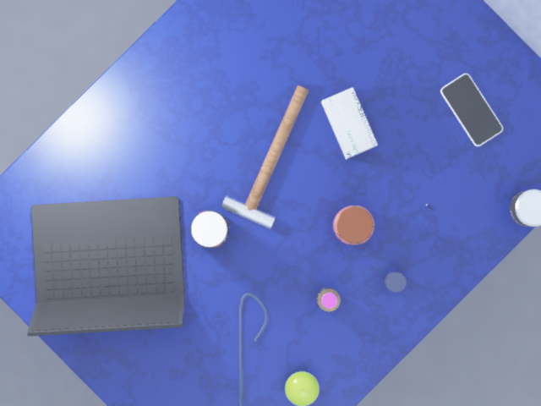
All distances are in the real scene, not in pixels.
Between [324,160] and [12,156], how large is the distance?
3.197 feet

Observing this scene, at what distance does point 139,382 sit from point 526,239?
1.13m

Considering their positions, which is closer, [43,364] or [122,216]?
[122,216]

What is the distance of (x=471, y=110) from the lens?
428.2cm

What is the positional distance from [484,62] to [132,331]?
0.91m

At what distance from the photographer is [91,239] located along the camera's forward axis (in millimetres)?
4274

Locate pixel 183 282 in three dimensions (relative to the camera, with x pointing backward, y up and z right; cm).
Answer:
(-427.3, -16.2, -17.9)

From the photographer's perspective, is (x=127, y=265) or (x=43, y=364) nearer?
(x=127, y=265)

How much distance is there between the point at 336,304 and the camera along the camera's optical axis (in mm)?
4187

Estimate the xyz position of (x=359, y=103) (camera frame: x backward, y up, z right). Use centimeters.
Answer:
(-421.9, 20.1, 18.0)

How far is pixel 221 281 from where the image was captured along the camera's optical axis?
4.28 m

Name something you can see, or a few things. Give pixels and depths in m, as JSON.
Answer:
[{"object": "bottle", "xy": [328, 299], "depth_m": 4.161}]

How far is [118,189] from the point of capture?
14.067 ft

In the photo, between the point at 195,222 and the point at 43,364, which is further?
the point at 43,364

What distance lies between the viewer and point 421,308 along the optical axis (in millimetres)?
4283

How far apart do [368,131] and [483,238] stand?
330 mm

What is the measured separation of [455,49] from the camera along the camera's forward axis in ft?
14.08

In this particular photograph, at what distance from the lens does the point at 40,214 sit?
427.5cm
